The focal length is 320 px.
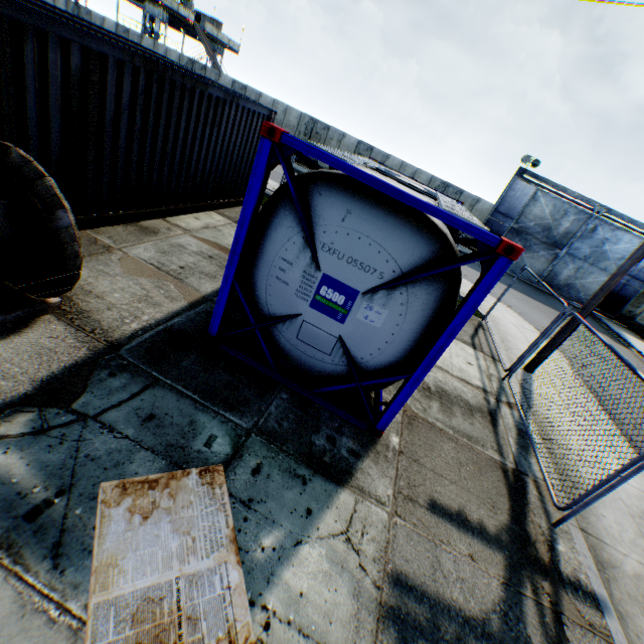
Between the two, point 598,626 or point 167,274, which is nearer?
point 598,626

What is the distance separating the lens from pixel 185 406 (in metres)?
3.80

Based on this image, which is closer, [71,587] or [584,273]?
[71,587]

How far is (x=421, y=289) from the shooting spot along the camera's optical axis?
3742 millimetres

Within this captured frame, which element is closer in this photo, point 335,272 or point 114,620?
point 114,620

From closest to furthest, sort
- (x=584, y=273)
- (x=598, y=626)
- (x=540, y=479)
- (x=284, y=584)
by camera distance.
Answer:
(x=284, y=584) → (x=598, y=626) → (x=540, y=479) → (x=584, y=273)

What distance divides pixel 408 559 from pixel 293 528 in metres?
1.28

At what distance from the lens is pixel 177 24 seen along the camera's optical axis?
3325 cm

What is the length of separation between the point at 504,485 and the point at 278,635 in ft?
12.7

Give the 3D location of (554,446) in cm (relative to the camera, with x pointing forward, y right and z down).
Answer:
(632, 457, 244)

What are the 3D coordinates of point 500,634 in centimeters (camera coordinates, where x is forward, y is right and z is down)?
(312, 173, 302)

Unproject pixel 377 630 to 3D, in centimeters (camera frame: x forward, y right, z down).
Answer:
(276, 48, 264)

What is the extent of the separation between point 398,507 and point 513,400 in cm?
478

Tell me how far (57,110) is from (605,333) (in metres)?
26.0

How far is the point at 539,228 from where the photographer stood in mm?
22844

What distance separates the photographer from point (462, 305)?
360 centimetres

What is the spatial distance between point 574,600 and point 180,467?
4710mm

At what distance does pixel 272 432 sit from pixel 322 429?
721mm

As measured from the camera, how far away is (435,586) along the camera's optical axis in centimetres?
325

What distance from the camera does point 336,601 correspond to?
2.81 metres

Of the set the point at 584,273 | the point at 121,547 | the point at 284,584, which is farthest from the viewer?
the point at 584,273

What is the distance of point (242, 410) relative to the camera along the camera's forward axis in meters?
4.07

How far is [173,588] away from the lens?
2467 mm
